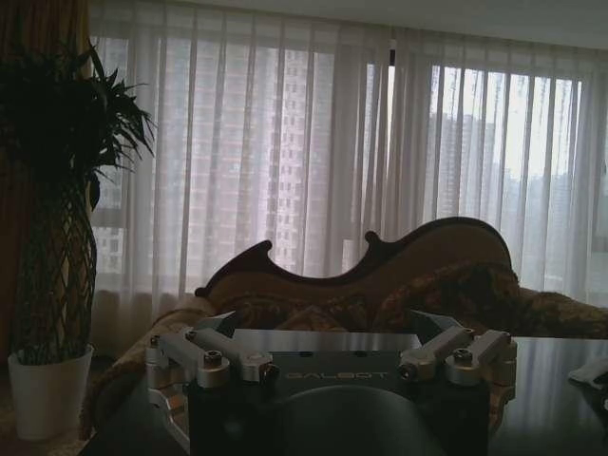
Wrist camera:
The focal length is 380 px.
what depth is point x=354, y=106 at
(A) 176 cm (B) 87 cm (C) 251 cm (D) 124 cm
C
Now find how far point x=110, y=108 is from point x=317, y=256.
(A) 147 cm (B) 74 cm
A
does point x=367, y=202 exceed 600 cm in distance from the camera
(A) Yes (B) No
B
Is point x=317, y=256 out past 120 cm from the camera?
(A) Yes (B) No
A
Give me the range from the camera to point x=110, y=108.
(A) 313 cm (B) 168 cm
B
